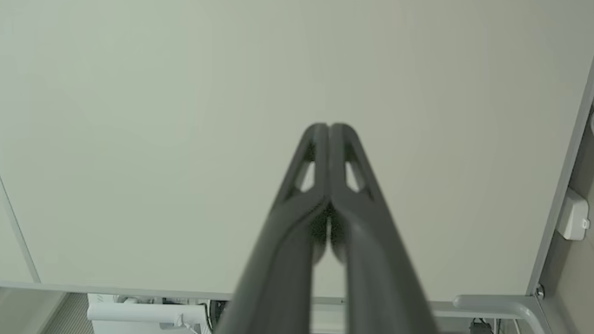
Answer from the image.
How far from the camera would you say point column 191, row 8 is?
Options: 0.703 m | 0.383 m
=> 0.703 m
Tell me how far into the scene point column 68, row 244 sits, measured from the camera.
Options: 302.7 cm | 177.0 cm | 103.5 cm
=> 103.5 cm
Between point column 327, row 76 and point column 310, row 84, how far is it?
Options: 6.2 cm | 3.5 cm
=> 3.5 cm
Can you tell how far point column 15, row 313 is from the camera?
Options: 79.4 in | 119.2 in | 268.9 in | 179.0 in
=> 119.2 in
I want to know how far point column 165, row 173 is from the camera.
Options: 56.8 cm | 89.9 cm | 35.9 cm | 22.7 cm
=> 89.9 cm
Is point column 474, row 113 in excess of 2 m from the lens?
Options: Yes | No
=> No
